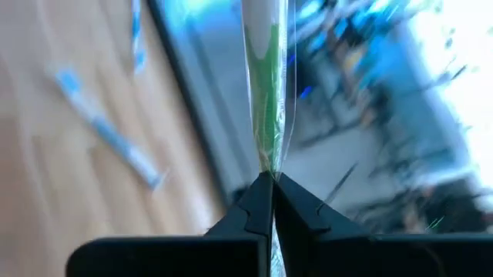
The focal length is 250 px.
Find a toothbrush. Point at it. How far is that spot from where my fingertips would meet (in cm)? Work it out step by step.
Where the fingertips would meet: pixel (275, 180), depth ~ 10.9 cm
Toothbrush: pixel (132, 155), depth ~ 33.6 cm
Forward = object depth - fingertip depth = 33.6 - 10.9 = 22.7 cm
Right of the fingertips ~ -17.1 cm
Down from the fingertips ~ 0.4 cm
Distance = sqrt(forward**2 + right**2 + down**2) = sqrt(22.7**2 + (-17.1)**2 + 0.4**2) = 28.4 cm
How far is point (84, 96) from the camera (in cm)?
31.2
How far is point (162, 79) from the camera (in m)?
0.435
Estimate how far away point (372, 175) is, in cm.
271.7
